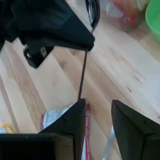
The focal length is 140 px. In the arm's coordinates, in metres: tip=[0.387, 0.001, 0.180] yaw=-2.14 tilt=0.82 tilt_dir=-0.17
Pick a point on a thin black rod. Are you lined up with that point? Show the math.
Thin black rod: at (82, 76)
Spot straight below the gripper: (130, 126)
Gap right in the image: about -0.096 m
Gap up in the image: about 0.114 m
Image right, in the arm's axes = (cos(yaw), sin(yaw)) = (cos(-2.14), sin(-2.14)) = (-0.539, -0.842)
Image up, in the arm's axes = (-sin(yaw), cos(yaw)) = (0.842, -0.539)
Move = gap right * image right + gap up * image up = -0.096 * (-0.539, -0.842) + 0.114 * (0.842, -0.539) = (0.148, 0.019) m
New position = tip + move = (0.387, 0.001) + (0.148, 0.019) = (0.535, 0.020) m
Length of the move = sqrt(0.148^2 + 0.019^2) = 0.149 m
Lined up (within 0.02 m)? 0.149 >= 0.02, so no
